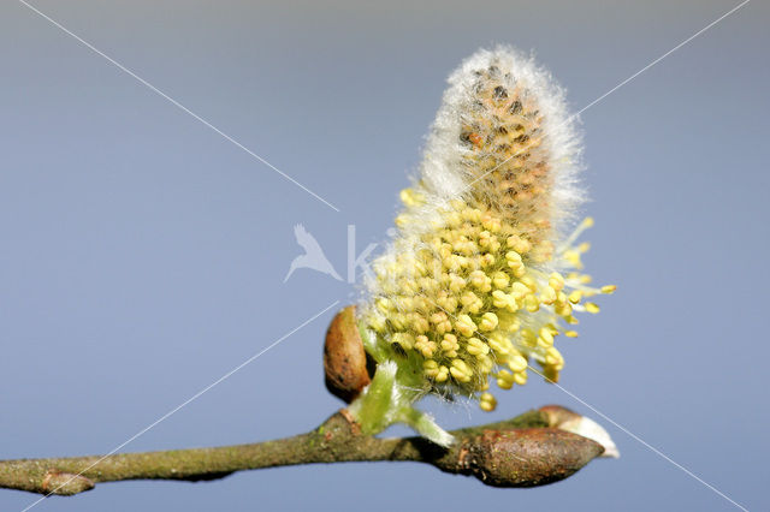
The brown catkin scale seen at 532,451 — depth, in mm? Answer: 86mm from the camera.
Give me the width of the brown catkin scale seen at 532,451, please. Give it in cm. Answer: It's about 0.4cm across.
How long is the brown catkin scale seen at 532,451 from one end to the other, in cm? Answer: I'd say 1.0cm.
